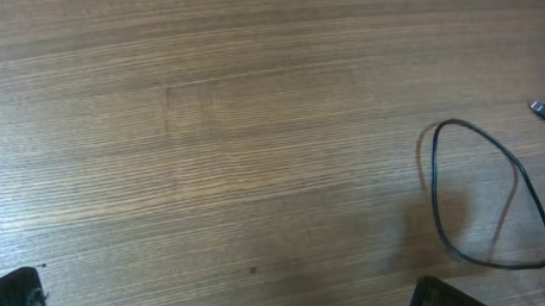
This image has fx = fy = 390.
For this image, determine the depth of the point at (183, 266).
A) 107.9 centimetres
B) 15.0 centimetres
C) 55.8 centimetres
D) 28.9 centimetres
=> D
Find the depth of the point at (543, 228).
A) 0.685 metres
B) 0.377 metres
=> B
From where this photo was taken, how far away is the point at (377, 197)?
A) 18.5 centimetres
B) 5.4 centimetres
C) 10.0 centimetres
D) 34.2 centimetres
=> D
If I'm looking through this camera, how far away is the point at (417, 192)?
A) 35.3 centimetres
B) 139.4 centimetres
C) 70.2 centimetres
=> A
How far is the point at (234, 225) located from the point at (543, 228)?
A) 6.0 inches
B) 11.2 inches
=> B
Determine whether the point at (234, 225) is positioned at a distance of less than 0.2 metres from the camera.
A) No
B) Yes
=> A
